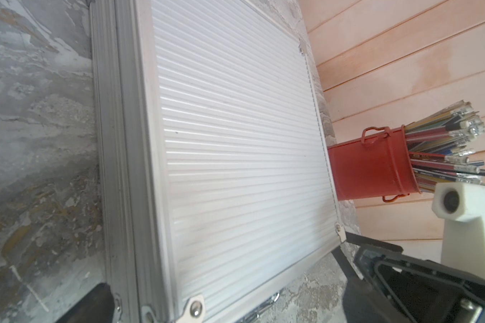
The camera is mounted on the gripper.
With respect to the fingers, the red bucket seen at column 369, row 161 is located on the right.
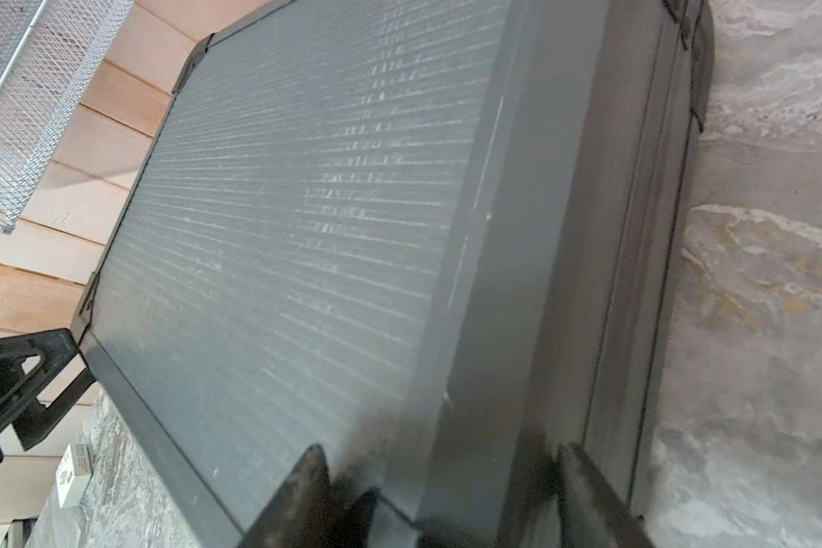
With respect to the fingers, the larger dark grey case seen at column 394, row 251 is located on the left.
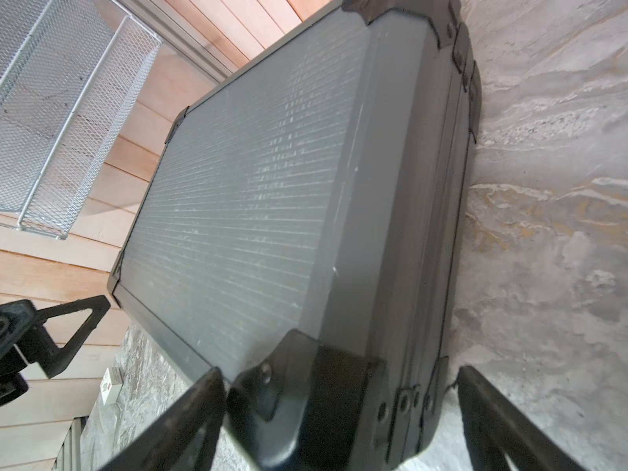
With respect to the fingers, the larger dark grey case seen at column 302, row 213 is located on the left.
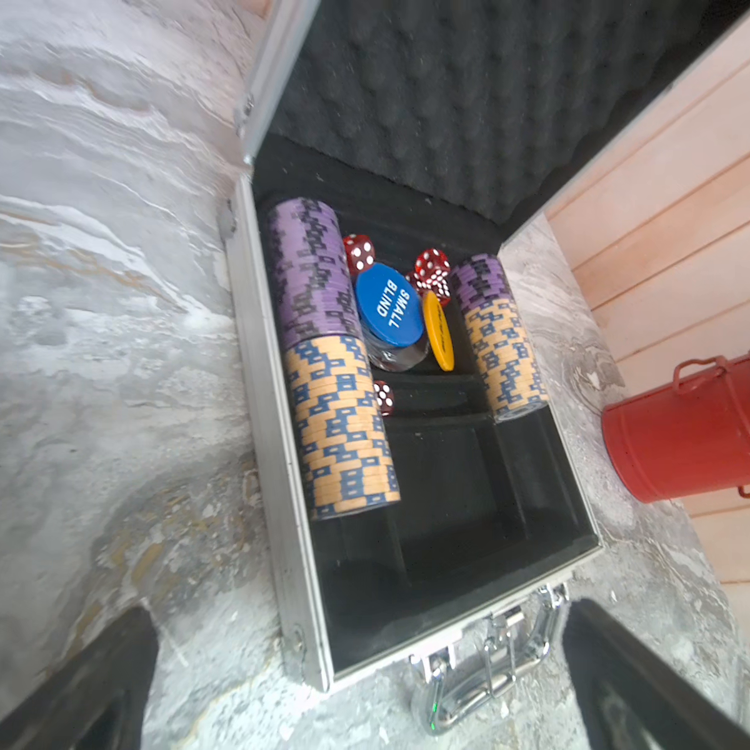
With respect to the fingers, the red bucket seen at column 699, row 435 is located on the right.
